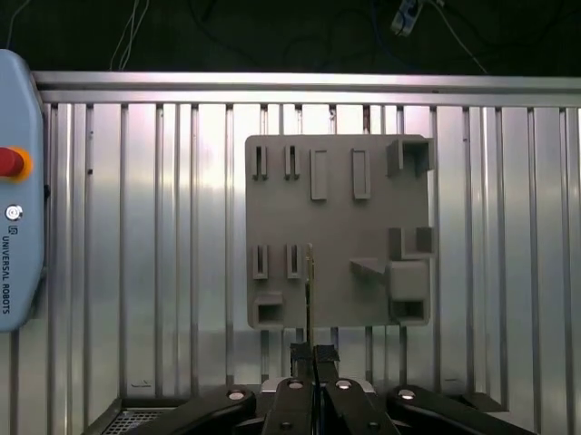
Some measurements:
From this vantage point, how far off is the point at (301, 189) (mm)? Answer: 406 mm
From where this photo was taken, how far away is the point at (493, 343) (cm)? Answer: 41.7 cm
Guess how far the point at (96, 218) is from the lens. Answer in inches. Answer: 15.9 in
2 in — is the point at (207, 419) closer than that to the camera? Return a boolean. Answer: False
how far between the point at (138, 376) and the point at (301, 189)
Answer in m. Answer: 0.279 m
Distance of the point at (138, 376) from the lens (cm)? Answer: 40.0 cm
